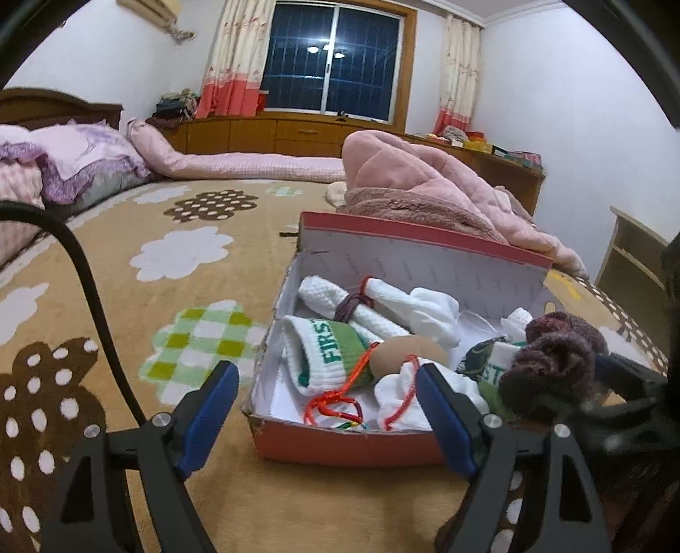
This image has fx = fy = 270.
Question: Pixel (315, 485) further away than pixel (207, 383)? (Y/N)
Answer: Y

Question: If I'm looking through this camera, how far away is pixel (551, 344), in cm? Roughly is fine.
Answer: I'd estimate 10 cm.

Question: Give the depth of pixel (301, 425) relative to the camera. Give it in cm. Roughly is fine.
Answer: The camera is 10 cm from pixel (301, 425).

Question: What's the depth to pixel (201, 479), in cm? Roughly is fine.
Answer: About 10 cm from the camera.

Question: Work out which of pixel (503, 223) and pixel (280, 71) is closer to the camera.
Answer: Pixel (503, 223) is closer.

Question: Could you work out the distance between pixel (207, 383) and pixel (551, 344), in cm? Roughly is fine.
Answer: About 16 cm.

